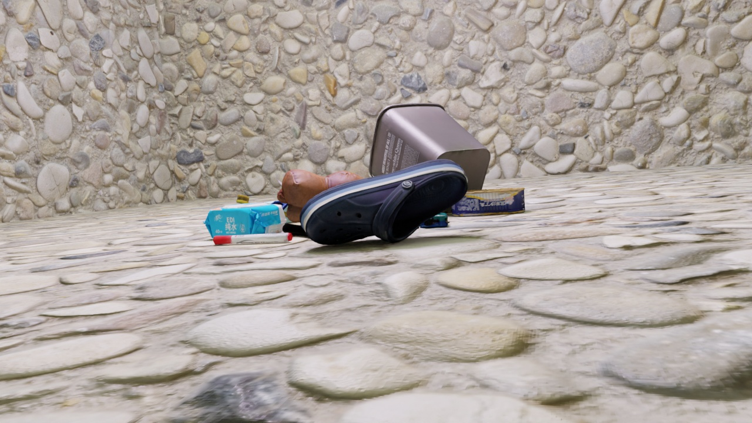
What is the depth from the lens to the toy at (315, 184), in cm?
114.2
